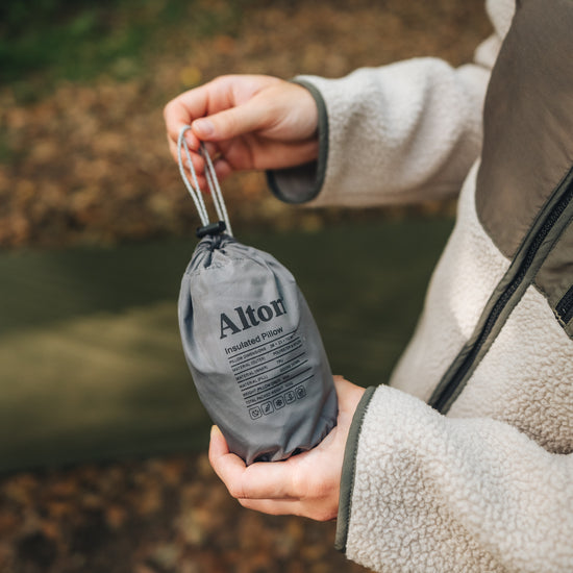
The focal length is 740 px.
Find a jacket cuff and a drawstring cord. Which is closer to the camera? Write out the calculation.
Jacket cuff: pixel (349, 472), depth ≈ 49.4 cm
Drawstring cord: pixel (196, 187), depth ≈ 59.1 cm
Compare the depths: 49.4 < 59.1
Closer to the camera: jacket cuff
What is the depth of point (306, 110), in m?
0.64
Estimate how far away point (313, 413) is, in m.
0.53
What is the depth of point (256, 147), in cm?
68.7
